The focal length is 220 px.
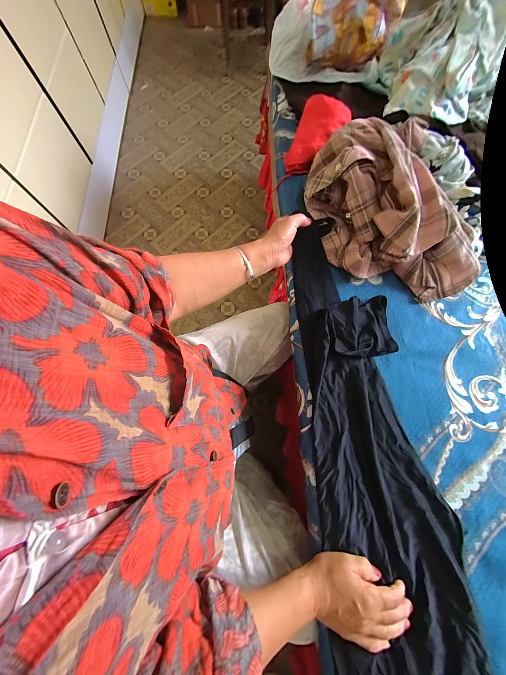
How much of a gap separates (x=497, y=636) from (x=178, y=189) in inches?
62.39

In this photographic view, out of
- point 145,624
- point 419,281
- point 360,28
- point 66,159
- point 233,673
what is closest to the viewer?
point 145,624

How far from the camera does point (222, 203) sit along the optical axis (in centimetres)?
110.8

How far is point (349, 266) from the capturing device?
437 millimetres

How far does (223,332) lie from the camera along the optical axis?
18.87 inches

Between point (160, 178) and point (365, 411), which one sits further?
point (160, 178)

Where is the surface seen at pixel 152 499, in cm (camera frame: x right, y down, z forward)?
(-7.9, 12.8, 17.7)

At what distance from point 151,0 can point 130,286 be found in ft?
7.94

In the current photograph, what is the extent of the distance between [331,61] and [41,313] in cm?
82.0

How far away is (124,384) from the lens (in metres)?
0.18

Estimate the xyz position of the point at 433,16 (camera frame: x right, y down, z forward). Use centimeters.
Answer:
(37.6, -66.8, 46.6)

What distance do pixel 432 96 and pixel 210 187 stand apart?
0.92 m

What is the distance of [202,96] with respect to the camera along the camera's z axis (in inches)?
50.83

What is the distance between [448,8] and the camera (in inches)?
17.91

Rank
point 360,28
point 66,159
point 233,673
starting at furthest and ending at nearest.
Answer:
point 66,159
point 360,28
point 233,673

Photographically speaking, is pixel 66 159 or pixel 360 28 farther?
pixel 66 159

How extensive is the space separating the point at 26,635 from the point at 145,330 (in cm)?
19.8

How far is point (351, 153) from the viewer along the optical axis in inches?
15.12

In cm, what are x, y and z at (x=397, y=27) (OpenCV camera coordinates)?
(31.5, -67.7, 48.9)

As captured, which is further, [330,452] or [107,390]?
[330,452]

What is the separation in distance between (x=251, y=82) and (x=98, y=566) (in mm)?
1967

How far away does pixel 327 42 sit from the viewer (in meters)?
0.50

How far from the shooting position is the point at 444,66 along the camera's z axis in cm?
45.1
